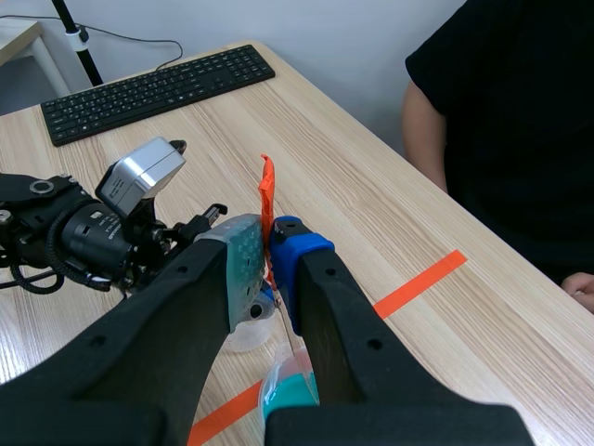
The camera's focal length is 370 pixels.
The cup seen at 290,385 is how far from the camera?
34.4 centimetres
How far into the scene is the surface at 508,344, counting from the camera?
41.1 centimetres
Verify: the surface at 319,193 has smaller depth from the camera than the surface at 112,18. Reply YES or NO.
YES
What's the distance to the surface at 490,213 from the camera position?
62.6 centimetres
